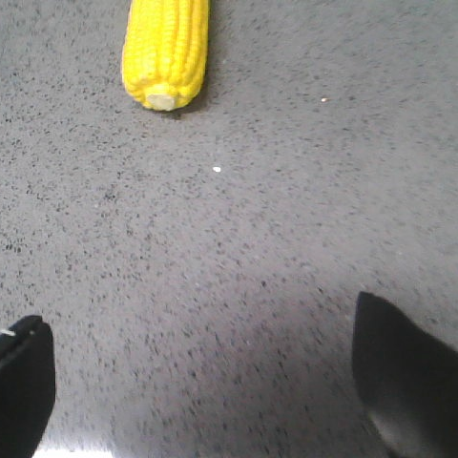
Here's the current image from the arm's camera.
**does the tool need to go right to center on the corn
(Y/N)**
N.

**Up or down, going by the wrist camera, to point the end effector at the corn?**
Pointing the TCP at the corn means moving it in the image up.

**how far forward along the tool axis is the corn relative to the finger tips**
The gripper's remaining advance to be level with the corn is 7.6 inches.

